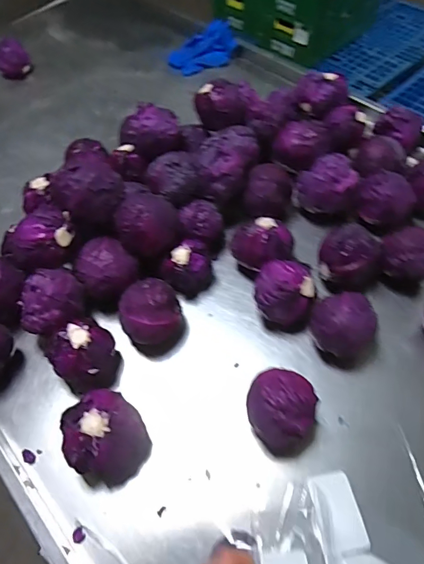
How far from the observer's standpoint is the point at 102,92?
48.55 inches

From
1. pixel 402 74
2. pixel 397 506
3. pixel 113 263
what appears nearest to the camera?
pixel 397 506

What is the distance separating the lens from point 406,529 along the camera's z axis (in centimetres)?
57.9

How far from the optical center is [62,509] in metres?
0.626

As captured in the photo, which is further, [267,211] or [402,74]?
[402,74]

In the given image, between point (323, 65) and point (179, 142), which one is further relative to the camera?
point (323, 65)

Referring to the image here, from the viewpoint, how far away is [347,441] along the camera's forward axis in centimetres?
64.9

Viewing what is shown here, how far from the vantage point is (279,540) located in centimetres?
57.8

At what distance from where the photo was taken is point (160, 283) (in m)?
0.727

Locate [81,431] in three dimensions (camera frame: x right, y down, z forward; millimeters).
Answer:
(-181, 209, 582)

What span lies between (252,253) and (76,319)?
0.337m

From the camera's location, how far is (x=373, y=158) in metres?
0.862

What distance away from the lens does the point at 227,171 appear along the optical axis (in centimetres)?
82.3

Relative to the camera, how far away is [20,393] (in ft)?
2.371

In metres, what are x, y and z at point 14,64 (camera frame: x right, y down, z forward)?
(-0.601, -0.664, 1.270)

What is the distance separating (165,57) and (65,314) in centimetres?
94.7

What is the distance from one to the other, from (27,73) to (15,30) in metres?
0.268

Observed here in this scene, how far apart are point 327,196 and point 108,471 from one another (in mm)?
625

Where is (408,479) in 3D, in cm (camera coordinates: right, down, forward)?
(28.8, 29.0, 61.3)

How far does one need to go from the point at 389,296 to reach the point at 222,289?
0.315 meters

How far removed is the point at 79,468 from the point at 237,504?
9.18 inches

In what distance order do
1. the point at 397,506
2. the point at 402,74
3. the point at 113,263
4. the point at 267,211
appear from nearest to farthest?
the point at 397,506
the point at 113,263
the point at 267,211
the point at 402,74
